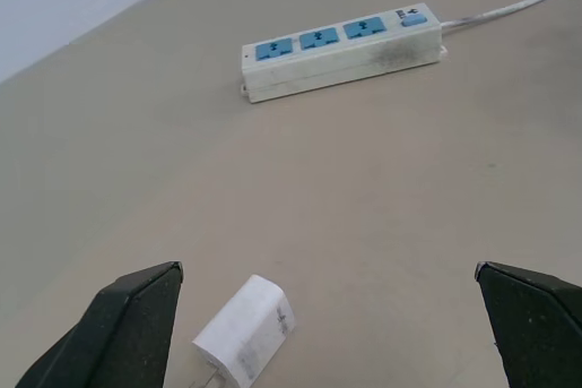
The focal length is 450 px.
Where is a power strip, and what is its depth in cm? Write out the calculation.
Pixel: (394, 40)
Endpoints: (242, 74), (441, 29)
Span in the image = √((441 − 242)² + (74 − 29)²) = 204 px
Real span ≈ 16.8 cm
Depth = focal length × real span / span in the image = 450 × 16.8 / 204 = 37.1 cm
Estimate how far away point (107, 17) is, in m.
0.653
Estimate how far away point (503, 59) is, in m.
0.366
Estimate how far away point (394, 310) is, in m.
0.235
